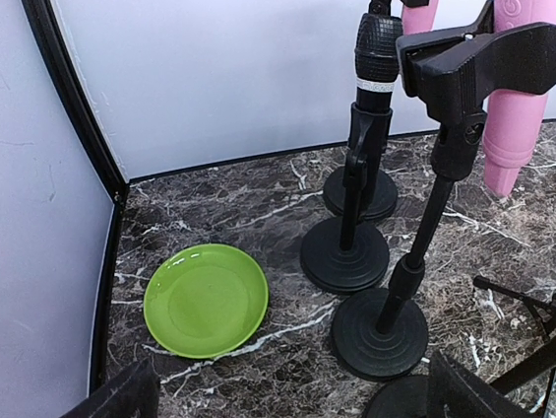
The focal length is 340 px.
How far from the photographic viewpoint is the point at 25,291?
28.8 cm

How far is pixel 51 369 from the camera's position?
29.2 centimetres

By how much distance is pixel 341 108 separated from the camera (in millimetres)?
549

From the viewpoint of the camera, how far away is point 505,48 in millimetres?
103

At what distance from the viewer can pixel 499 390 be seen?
0.462ft

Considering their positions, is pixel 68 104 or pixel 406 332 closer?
pixel 406 332

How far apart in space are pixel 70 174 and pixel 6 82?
0.177 m

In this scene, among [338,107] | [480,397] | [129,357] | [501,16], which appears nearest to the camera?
[480,397]

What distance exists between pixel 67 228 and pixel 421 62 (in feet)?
1.514

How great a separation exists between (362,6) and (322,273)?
37.7 cm

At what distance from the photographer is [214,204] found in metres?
0.499

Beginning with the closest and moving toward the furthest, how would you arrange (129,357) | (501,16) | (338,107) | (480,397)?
(480,397) → (501,16) → (129,357) → (338,107)

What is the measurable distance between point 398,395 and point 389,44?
0.325 m

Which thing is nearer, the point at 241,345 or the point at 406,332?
the point at 406,332

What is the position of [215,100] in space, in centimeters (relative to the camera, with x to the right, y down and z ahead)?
(-9.9, -17.0, 50.4)

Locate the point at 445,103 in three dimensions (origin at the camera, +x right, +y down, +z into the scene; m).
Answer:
(0.063, -0.040, 0.112)

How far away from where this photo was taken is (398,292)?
0.250m

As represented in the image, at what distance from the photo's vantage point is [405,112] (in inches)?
22.47

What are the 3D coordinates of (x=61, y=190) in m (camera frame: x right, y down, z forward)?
(-0.303, -0.024, 0.406)

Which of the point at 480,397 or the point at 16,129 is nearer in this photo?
the point at 480,397

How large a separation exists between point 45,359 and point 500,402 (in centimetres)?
40.5

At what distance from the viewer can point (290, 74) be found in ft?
1.609

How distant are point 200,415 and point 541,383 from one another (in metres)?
0.382
